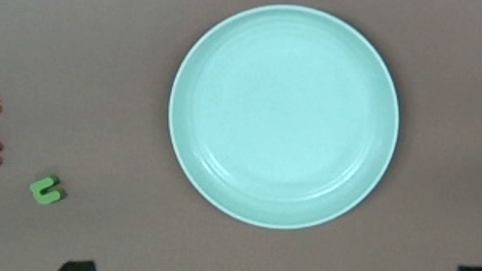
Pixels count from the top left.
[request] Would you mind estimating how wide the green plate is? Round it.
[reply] About 20 cm, judging by the image.
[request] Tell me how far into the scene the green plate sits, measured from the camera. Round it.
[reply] Estimated at 55 cm.
